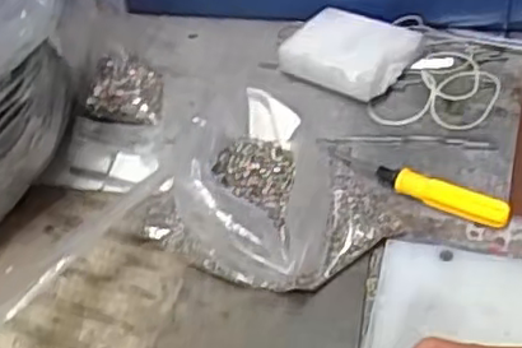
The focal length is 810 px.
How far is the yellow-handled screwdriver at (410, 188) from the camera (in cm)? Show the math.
Edge pixels: (331, 155), (511, 216)
Actual size across the line of sight ≈ 11.5 cm
Size in pixels = √((511 - 331)² + (216 - 155)²) = 190 px
Depth = focal length · actual size / size in pixels = 810 · 11.5 / 190 = 49.0 cm
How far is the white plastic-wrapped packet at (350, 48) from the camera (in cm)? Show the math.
Edge pixels: (289, 36), (404, 71)
Actual size across the line of sight ≈ 8.5 cm
Size in pixels = √((404 - 289)² + (71 - 36)²) = 120 px
Depth = focal length · actual size / size in pixels = 810 · 8.5 / 120 = 57.4 cm
